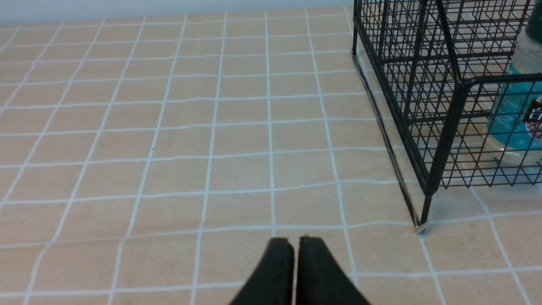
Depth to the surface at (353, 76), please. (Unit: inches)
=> The camera is separated from the surface at (353, 76) by 17.0 in.
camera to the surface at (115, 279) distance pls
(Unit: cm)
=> The camera is separated from the surface at (115, 279) by 27.0 cm.
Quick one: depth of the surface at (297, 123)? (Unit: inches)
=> From the viewpoint of this photo, the surface at (297, 123) is 14.9 in away.
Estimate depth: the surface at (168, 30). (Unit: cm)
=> Relative to the camera, the surface at (168, 30) sits at a depth of 51.8 cm.
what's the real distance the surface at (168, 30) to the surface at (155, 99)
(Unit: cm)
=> The real-world distance between the surface at (168, 30) and the surface at (155, 99) is approximately 13.8 cm.
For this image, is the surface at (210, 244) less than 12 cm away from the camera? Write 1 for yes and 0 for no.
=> 0
